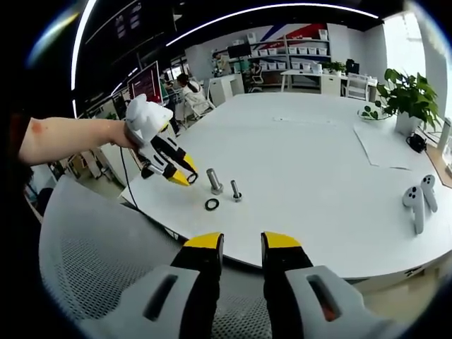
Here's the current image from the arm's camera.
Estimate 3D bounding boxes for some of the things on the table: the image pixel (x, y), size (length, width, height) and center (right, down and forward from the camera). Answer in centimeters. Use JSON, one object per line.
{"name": "silver metal bolt", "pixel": [217, 187], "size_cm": [2.4, 1.6, 6.7], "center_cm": [-2.8, 3.3, 35.9]}

